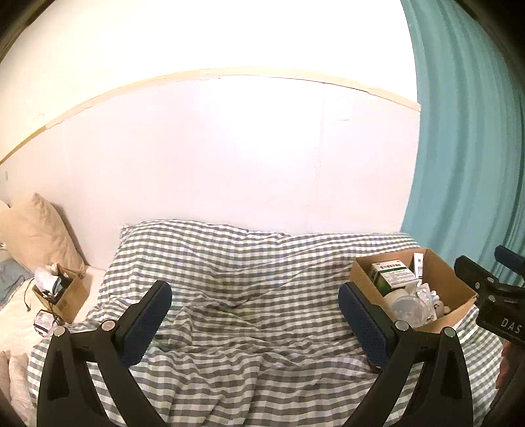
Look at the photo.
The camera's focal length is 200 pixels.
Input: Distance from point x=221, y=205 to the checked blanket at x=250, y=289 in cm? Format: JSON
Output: {"answer_cm": 22.0}
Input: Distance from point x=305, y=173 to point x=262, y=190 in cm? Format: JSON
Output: {"answer_cm": 11.3}
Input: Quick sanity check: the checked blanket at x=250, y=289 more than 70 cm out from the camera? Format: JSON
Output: {"answer": false}
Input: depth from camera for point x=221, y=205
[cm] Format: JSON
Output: {"answer_cm": 50.2}
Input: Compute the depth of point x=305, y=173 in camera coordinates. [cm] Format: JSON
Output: {"answer_cm": 46.7}
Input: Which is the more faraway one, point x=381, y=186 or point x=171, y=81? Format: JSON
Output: {"answer": "point x=381, y=186"}
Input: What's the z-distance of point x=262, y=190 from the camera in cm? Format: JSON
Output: {"answer_cm": 48.7}
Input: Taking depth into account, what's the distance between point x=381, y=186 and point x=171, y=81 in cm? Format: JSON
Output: {"answer_cm": 61.1}
